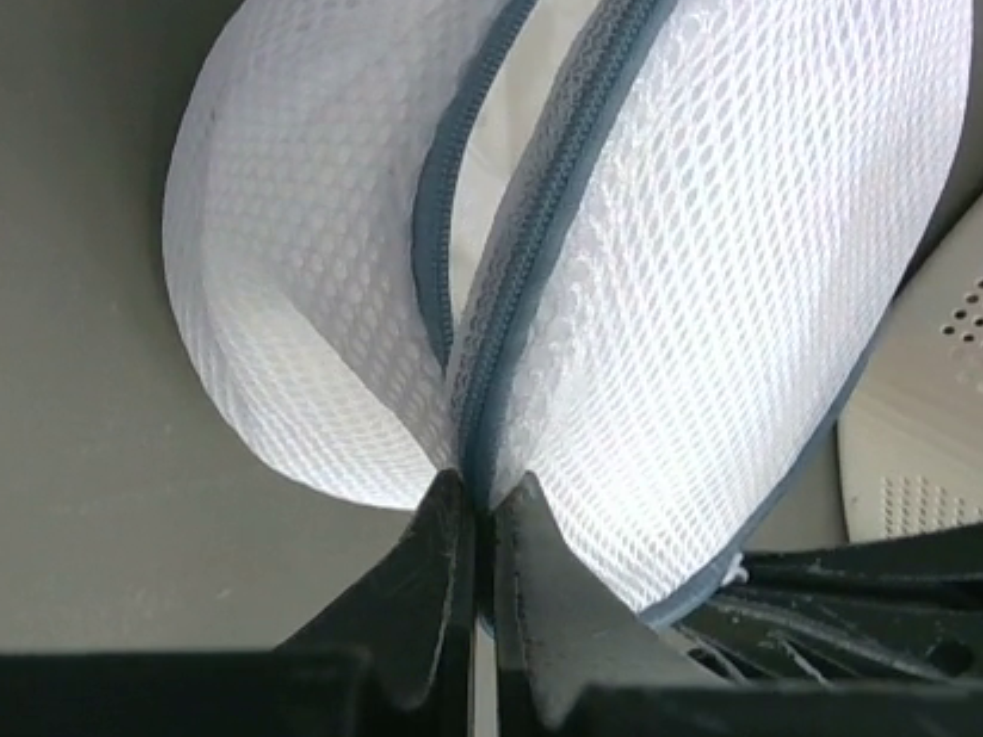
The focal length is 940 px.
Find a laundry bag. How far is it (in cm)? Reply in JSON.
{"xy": [559, 175], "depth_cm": 12.4}
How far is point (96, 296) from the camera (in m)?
0.214
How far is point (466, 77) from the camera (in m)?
0.144
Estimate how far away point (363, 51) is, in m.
0.166
